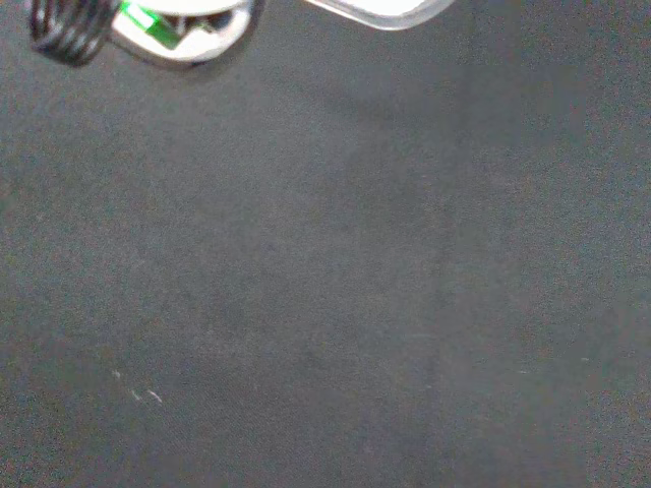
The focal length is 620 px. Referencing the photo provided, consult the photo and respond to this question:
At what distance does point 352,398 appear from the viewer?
8.89 inches

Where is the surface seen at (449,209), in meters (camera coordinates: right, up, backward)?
(0.055, 0.016, -0.281)

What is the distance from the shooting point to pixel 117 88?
0.864 ft

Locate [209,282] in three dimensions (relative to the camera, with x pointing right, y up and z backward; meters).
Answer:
(-0.044, -0.014, -0.231)

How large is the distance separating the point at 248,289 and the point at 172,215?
42mm

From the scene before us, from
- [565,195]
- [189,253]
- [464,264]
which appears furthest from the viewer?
[565,195]

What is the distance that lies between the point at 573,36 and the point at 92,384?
32.5 centimetres

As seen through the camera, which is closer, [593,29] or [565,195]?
[565,195]

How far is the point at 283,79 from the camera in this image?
0.291 m

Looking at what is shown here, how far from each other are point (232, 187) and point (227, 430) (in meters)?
0.097

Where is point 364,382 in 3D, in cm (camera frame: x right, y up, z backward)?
(1.3, -5.1, -23.0)

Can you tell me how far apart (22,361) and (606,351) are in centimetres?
22.7

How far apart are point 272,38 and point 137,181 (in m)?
0.107

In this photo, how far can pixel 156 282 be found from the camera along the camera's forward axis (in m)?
0.225

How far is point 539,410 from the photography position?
0.245 meters

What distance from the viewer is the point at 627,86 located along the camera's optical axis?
0.362 m

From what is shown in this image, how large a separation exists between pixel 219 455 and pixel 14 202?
0.383 feet

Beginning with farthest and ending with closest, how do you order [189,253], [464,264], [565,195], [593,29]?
[593,29]
[565,195]
[464,264]
[189,253]

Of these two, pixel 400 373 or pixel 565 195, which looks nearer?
pixel 400 373

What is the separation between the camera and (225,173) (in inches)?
10.11

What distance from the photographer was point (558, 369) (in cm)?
25.7

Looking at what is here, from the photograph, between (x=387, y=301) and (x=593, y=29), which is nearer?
(x=387, y=301)

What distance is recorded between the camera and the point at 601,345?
26.9 cm
